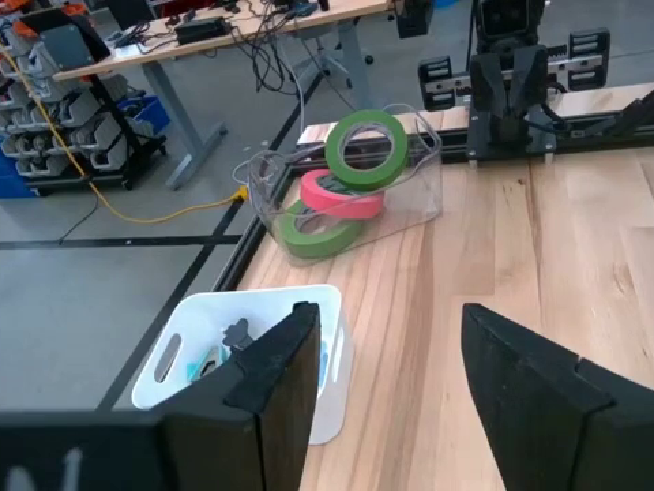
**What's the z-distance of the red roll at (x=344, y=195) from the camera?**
Looks like 59.9 cm.

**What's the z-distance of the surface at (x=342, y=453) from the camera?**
Looks like 40.6 cm.

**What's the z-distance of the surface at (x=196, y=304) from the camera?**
Looks like 50.7 cm.

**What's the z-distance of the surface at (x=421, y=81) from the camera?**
Looks like 47.7 cm.

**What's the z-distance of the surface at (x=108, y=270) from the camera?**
Looks like 233.8 cm.

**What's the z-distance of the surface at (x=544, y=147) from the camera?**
Looks like 61.3 cm.

